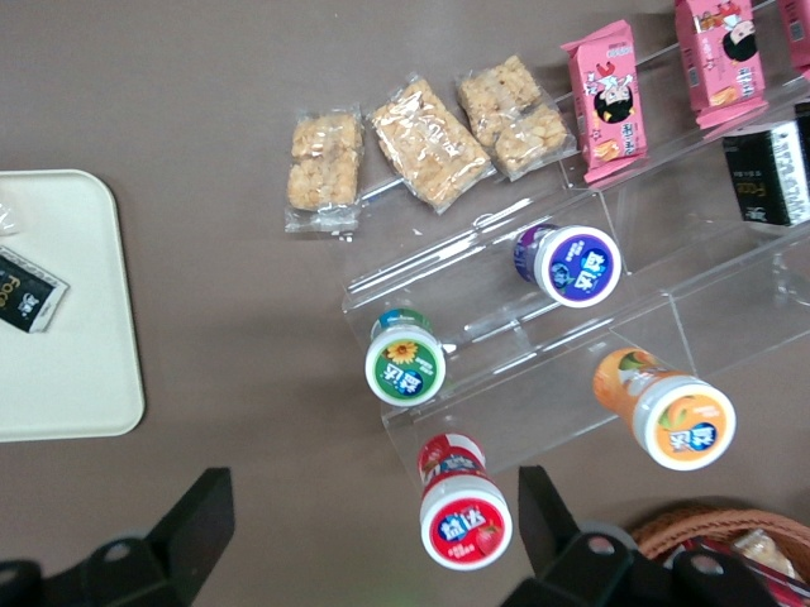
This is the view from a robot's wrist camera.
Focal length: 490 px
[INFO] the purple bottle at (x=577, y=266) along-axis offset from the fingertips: 17.9 centimetres.
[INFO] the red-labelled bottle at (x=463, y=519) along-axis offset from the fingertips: 12.2 centimetres.
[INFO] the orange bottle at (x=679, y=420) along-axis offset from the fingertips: 12.5 centimetres.
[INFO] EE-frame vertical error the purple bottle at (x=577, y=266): Up 5.6 centimetres.
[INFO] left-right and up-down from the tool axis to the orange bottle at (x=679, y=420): Right 16.5 centimetres, down 3.1 centimetres.
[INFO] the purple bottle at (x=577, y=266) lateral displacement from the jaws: Right 12.0 centimetres.
